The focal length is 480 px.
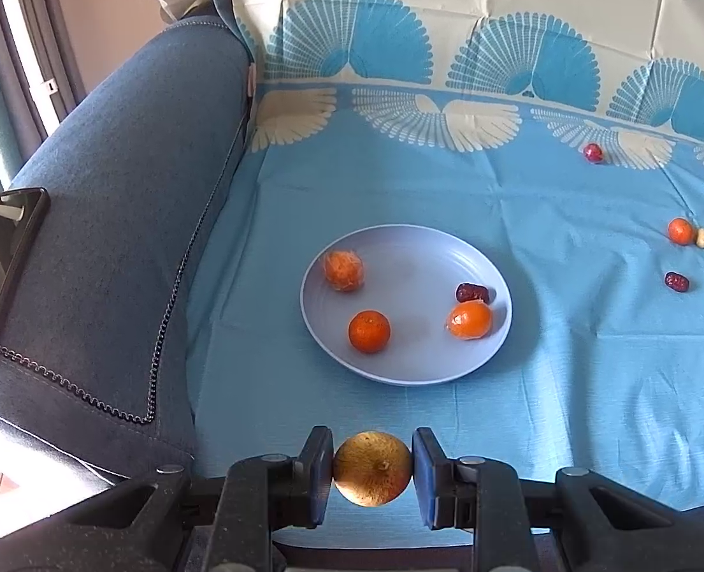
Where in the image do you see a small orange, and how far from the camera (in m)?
(369, 331), 0.408 m

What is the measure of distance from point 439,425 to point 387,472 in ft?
0.864

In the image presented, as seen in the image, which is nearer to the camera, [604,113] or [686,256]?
[686,256]

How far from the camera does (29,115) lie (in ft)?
2.404

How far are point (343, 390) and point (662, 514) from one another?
337mm

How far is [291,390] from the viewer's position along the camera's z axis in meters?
0.391

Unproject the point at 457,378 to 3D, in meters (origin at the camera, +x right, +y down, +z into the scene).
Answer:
(0.093, 0.081, 0.406)

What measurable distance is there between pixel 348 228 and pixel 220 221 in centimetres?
15.3

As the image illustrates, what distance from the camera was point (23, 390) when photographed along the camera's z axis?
9.27 inches

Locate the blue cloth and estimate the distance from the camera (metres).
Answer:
[580, 344], 0.420 metres

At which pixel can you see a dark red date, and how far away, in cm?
(472, 293), 44.8 cm

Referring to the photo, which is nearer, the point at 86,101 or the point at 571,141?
the point at 86,101

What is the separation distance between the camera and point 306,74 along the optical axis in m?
0.702

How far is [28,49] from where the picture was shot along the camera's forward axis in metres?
0.599

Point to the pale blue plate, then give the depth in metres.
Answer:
(421, 255), 0.498 metres

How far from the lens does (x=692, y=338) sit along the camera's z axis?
0.424m

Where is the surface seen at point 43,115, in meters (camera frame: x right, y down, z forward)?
(-0.570, -0.325, 0.701)

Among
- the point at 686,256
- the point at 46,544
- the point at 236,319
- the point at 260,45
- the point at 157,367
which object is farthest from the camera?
the point at 260,45

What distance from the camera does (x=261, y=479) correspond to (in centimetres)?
9.2

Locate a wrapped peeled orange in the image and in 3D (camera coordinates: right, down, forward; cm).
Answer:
[343,269], at (-0.8, -1.6, 45.3)

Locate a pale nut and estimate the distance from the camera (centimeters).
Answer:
(703, 237), 52.3 centimeters

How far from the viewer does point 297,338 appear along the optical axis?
42.5cm

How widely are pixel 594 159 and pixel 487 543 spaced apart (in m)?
0.705
